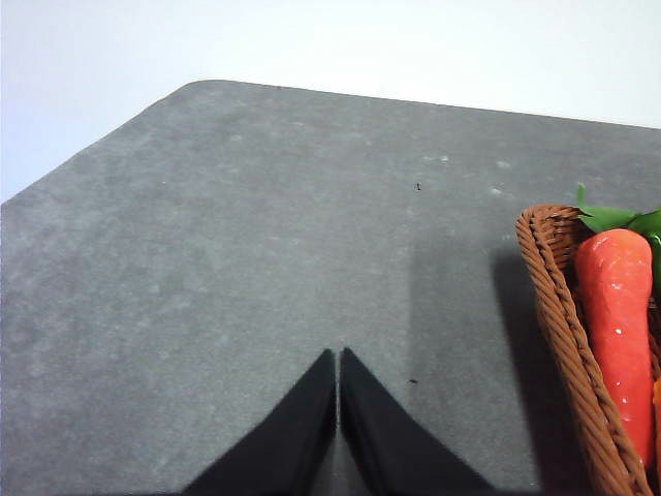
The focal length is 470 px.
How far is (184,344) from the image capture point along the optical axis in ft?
0.933

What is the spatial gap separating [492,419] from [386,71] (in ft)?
1.875

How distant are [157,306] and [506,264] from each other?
0.264 m

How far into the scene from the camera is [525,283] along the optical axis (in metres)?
0.360

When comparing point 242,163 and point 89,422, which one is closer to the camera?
point 89,422

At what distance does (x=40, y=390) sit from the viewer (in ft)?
0.822

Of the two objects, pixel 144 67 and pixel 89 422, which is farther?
pixel 144 67

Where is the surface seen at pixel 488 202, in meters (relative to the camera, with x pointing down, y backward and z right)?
(-0.045, -0.467, 0.143)

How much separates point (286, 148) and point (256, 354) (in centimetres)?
31.7

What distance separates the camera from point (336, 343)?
29.4cm

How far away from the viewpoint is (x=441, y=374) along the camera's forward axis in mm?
280

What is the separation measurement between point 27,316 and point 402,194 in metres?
0.323

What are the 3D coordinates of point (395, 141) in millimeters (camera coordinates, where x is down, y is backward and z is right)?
(-133, -585, 64)

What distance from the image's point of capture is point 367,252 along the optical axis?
0.379 m

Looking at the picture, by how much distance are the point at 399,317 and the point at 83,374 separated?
19.2 centimetres

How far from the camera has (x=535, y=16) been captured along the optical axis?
2.093 feet

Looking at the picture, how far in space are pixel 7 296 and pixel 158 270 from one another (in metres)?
0.093

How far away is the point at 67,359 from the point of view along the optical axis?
269 millimetres

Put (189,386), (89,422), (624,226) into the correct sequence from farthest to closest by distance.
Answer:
1. (624,226)
2. (189,386)
3. (89,422)

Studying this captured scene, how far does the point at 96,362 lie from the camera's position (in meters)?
0.269

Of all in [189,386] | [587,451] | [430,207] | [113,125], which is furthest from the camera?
[113,125]

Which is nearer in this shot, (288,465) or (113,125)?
(288,465)

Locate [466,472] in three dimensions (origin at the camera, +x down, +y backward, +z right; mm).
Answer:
(35, -72, 19)
